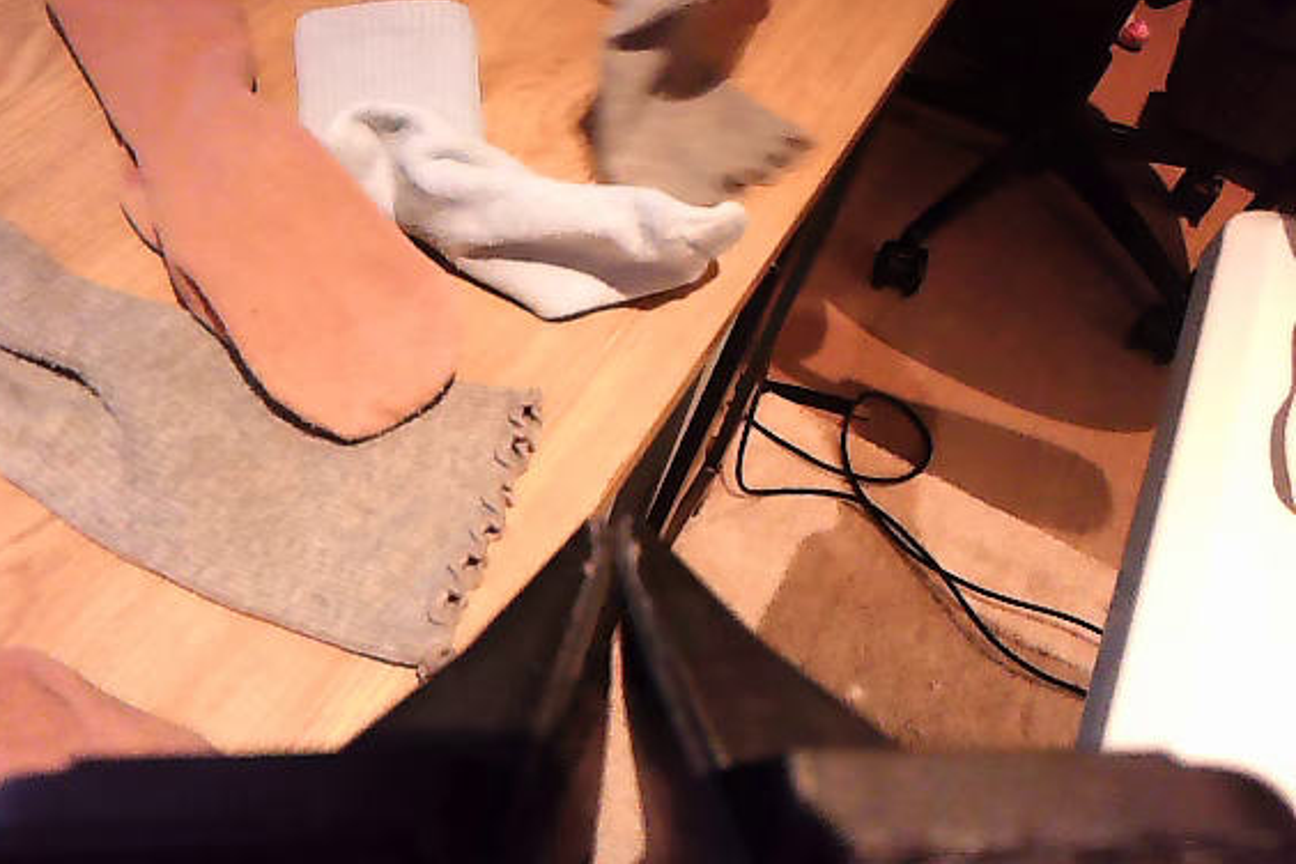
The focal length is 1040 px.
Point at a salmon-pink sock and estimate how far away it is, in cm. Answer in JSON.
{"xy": [265, 221], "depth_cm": 31.7}
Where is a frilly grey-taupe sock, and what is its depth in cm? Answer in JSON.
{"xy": [173, 428], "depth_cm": 28.9}
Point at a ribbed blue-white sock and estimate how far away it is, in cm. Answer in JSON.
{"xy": [495, 201], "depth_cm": 32.9}
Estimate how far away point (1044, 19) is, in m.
1.482
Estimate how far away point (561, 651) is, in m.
0.096
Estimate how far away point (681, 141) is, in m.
0.414
